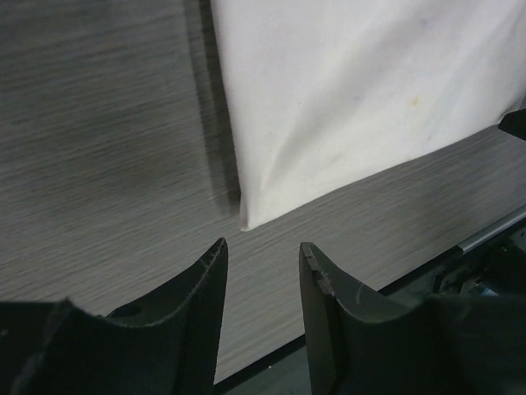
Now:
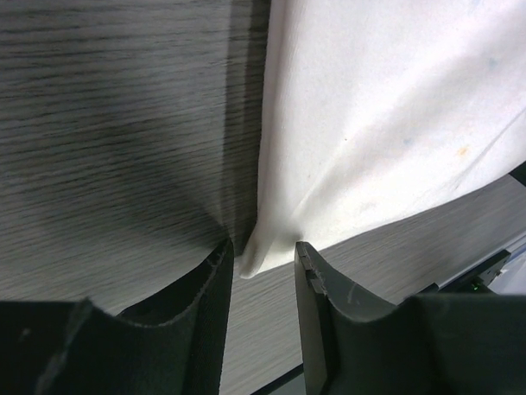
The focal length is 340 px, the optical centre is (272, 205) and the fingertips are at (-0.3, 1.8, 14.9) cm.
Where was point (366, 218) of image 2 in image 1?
[338, 169]
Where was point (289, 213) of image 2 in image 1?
[265, 171]
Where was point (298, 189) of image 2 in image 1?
[267, 147]
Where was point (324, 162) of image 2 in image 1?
[284, 124]
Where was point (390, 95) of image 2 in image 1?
[331, 62]
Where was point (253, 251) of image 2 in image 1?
[245, 207]
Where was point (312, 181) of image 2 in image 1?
[277, 140]
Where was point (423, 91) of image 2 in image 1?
[361, 54]
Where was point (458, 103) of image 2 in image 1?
[397, 60]
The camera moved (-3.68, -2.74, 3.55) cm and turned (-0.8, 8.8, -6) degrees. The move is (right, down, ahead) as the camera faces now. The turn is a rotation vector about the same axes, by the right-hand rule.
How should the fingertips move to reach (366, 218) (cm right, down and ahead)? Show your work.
Same point in image 1: (338, 169)
Lens distortion: small
With the camera's turn undone = (338, 169) rotated by (0.8, -8.8, 6) degrees = (289, 169)
Parallax in x = 289 - 366 = -77 px
Pixels from centre = 289 - 272 = 17 px
Depth = (focal length * move right - pixels from centre * move ahead) / parallax = (340 * (-3.68) - 17 * 3.55) / (-77) = (-1251.2 - 60.35) / (-77) = -1311.55 / (-77) = 17.0 cm
Right of the camera = (x - centre x) * depth / focal length = (366 - 272) * 17.0 / 340 = 4.7 cm
Down from the camera = (y - centre y) * depth / focal length = (218 - 205) * 17.0 / 340 = 0.7 cm
From the fingertips = (right, down, depth) - fingertips = (4.7, 0.7, 17.0) - (-0.3, 1.8, 14.9) = (5.0, -1.1, 2.1) cm
If I closed now, would that point be between the fingertips? no
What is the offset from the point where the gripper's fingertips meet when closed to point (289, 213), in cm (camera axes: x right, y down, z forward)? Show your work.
Same point in image 1: (265, 171)
Lens distortion: small
With the camera's turn undone = (265, 171) rotated by (0.8, -8.8, 6) degrees = (216, 162)
Parallax in x = 216 - 289 = -73 px
Pixels from centre = 216 - 272 = -56 px
Depth = (focal length * move right - pixels from centre * move ahead) / parallax = (340 * (-3.68) - (-56) * 3.55) / (-73) = (-1251.2 - (-198.8)) / (-73) = -1052.4 / (-73) = 14.4 cm
Right of the camera = (x - centre x) * depth / focal length = (289 - 272) * 14.4 / 340 = 0.7 cm
Down from the camera = (y - centre y) * depth / focal length = (213 - 205) * 14.4 / 340 = 0.3 cm
From the fingertips = (right, down, depth) - fingertips = (0.7, 0.3, 14.4) - (-0.3, 1.8, 14.9) = (1.0, -1.5, -0.5) cm
If I closed now, would that point be between the fingertips? maybe
